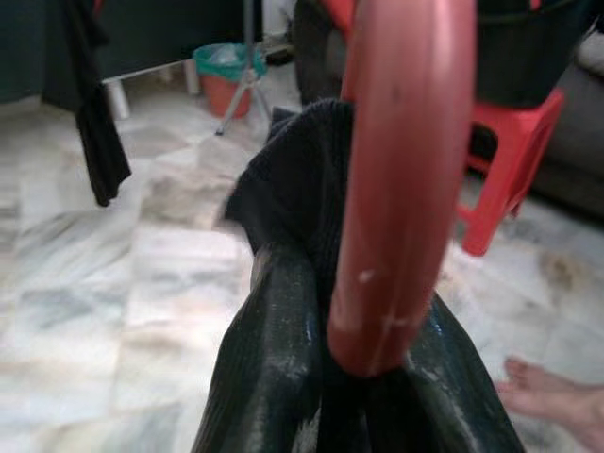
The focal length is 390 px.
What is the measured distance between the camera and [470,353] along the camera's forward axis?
6.3cm

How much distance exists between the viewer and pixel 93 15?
32.10 inches

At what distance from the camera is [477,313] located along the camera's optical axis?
0.958 meters

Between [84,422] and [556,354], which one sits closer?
[84,422]

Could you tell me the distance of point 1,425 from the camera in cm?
73.4

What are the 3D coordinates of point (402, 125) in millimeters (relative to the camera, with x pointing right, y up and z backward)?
(13, 13, -52)

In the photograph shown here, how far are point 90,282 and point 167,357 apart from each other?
31.1 cm

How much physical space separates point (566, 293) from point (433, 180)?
3.991 ft

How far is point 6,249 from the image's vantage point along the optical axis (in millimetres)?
1031

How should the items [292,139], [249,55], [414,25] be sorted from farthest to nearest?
1. [249,55]
2. [292,139]
3. [414,25]

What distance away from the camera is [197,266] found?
1022mm

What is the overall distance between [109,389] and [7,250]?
54.3cm

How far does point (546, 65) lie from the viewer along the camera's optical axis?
85.3 cm

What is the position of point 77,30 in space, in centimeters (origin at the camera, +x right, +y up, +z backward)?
(-46.6, 39.8, -78.0)

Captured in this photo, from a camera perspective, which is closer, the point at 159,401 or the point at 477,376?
the point at 477,376

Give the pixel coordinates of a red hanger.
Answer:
[406,189]

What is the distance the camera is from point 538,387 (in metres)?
0.786

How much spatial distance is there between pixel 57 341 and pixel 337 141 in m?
0.995
